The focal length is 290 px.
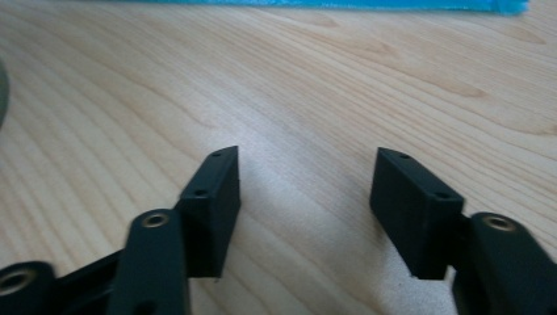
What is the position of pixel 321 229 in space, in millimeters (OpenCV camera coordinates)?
(16, 26, 104)

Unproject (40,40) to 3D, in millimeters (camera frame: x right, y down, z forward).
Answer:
(-132, -65, 157)

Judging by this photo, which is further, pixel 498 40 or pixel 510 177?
pixel 498 40

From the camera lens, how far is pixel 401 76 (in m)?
0.141

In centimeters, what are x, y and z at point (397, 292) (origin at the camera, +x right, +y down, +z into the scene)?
(3.9, 4.4, 9.3)

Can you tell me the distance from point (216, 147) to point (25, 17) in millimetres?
153

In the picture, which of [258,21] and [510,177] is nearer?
[510,177]

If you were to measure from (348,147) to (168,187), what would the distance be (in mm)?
75

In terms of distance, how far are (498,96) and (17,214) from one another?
8.28 inches

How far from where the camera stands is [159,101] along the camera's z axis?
134mm

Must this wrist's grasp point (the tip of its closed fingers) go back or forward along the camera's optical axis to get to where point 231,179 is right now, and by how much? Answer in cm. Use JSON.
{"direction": "back", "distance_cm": 2.9}

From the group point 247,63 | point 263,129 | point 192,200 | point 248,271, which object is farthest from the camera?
point 247,63

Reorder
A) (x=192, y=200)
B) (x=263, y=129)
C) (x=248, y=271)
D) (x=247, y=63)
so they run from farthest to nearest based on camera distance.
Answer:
(x=247, y=63)
(x=263, y=129)
(x=248, y=271)
(x=192, y=200)

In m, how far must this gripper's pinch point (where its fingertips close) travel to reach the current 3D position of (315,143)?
0.017

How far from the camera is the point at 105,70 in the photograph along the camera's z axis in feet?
0.475

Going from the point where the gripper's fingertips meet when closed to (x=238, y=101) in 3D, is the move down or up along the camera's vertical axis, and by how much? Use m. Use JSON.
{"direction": "up", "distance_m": 0.033}

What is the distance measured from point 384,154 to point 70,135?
0.129 metres

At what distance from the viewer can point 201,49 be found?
0.152m

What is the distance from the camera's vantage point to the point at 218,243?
7.1cm

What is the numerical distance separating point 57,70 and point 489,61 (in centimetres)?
22.2

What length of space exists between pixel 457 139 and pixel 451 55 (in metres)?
0.054

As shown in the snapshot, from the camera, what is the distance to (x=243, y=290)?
0.306 ft

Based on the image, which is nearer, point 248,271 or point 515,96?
point 248,271

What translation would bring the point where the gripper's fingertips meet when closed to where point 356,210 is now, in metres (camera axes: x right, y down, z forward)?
(0.021, 0.013, -0.005)

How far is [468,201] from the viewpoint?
10.8cm

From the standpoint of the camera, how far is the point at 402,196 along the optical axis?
77 millimetres

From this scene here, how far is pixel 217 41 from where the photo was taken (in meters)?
0.155
